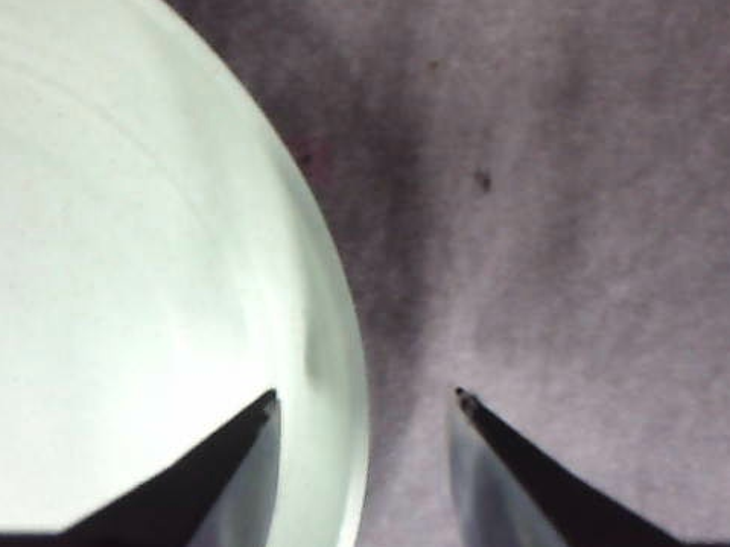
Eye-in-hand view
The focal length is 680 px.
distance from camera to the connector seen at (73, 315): connector not visible
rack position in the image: no rack in view
green plate pixel: (73, 215)
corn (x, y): not in the image
